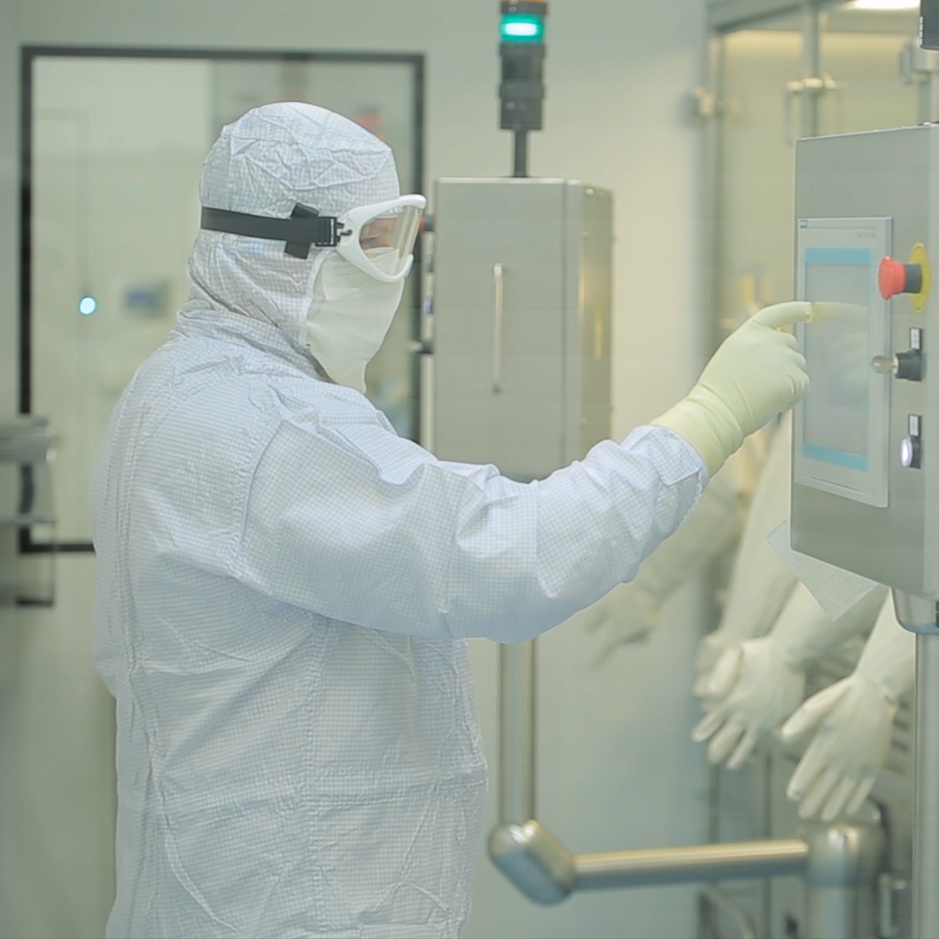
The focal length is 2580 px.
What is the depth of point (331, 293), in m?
2.271
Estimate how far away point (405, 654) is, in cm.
227.9
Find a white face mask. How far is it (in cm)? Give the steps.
Pixel: (349, 319)
Edge pixels: (341, 385), (354, 266)
Size in pixels = √((354 − 341)² + (385 − 266)²) = 120 px
Physical size ≈ 10.6 cm
Distance = focal length × physical size ÷ size in pixels = 2580 × 10.6 ÷ 120 = 227.9 cm
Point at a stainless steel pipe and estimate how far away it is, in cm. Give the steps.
Pixel: (692, 864)
Edge pixels: (575, 871), (809, 855)
Size in pixels = √((809 − 575)² + (871 − 855)²) = 235 px
Physical size ≈ 26.2 cm
Distance = focal length × physical size ÷ size in pixels = 2580 × 26.2 ÷ 235 = 287.6 cm
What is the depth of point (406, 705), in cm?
227.9
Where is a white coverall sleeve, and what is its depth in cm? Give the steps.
Pixel: (453, 531)
Edge pixels: (242, 534), (687, 514)
Size in pixels = √((687 − 242)² + (534 − 514)²) = 445 px
Physical size ≈ 37.0 cm
Distance = focal length × physical size ÷ size in pixels = 2580 × 37.0 ÷ 445 = 214.5 cm
